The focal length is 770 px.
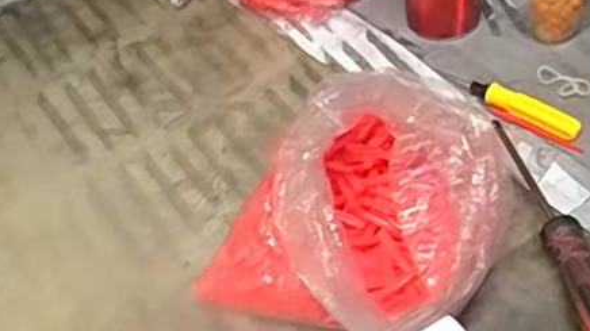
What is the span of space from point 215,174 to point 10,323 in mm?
154

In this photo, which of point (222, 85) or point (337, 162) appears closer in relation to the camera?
point (337, 162)

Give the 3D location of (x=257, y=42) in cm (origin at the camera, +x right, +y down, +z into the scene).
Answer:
(-2.8, -9.5, 61.2)

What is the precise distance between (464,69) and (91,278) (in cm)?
29.5

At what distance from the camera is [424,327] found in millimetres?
375

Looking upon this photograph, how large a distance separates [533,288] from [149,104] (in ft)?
0.998

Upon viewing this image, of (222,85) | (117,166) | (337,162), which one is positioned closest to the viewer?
(337,162)

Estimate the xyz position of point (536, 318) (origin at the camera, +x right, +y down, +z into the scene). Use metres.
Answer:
(0.133, 0.084, 0.409)

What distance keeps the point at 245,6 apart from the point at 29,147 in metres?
0.205

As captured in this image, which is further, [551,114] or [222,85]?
[222,85]

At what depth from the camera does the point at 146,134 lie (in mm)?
547

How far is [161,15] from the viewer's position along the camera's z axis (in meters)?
0.646

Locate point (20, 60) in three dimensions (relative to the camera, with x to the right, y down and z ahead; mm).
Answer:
(-205, -79, 609)

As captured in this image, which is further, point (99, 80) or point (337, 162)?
point (99, 80)

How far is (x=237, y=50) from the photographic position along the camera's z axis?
60.9 centimetres

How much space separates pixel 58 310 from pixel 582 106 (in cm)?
36.6

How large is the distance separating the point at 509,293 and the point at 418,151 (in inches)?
3.78

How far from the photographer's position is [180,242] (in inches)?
18.92

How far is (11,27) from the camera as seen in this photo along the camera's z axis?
0.637 metres

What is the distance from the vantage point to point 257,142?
53.9cm

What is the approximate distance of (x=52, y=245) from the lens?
0.500 m

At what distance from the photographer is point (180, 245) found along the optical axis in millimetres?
479

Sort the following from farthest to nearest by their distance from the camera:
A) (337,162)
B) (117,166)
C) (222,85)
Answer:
(222,85)
(117,166)
(337,162)
